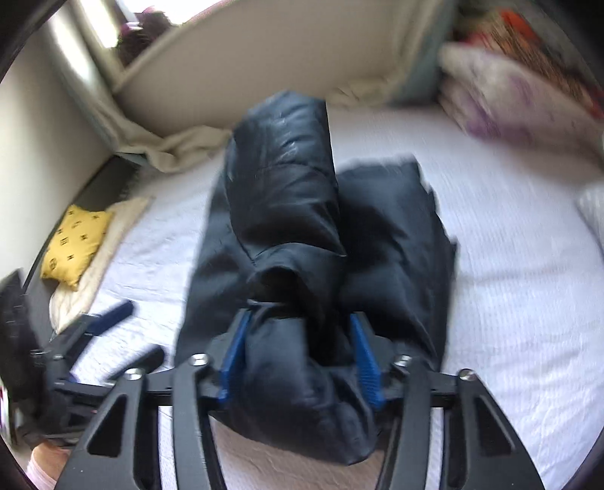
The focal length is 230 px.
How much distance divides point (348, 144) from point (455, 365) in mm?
466

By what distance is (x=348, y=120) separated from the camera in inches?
21.67

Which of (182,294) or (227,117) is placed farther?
(227,117)

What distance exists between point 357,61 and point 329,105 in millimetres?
205

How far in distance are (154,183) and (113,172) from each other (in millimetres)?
421

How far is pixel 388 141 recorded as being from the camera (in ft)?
1.382

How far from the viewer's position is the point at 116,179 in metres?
0.929

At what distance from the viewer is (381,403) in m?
0.058

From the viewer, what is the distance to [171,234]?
1.706 feet

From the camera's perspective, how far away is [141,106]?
0.730 meters

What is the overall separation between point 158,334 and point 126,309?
0.192 metres

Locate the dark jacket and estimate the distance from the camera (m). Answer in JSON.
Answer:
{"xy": [302, 233], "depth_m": 0.129}

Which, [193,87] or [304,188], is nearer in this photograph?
[304,188]

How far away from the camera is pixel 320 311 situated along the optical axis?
110 mm

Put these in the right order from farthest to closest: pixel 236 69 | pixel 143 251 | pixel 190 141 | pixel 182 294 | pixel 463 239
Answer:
pixel 190 141 > pixel 236 69 > pixel 143 251 > pixel 182 294 > pixel 463 239

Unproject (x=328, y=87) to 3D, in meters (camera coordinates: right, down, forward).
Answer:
(0.106, -0.607, 0.662)

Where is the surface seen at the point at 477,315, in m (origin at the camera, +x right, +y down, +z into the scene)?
(0.187, 0.061, 0.185)

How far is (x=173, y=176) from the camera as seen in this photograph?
767 mm
